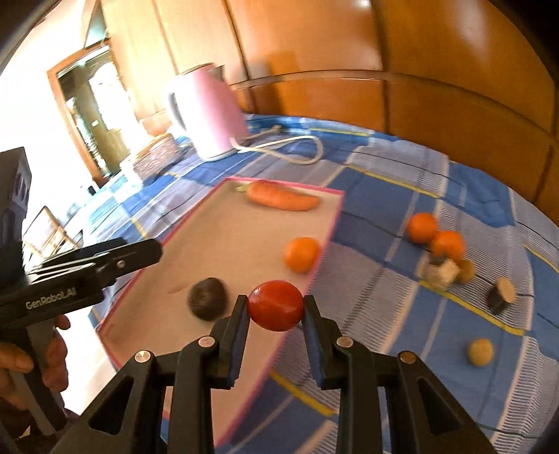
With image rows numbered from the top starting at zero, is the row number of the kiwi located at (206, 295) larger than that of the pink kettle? yes
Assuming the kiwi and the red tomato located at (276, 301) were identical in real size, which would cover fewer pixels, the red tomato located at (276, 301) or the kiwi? the kiwi
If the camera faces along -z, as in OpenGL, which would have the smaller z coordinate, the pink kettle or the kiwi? the pink kettle
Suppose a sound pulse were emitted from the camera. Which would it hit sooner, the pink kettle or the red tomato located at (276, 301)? the red tomato
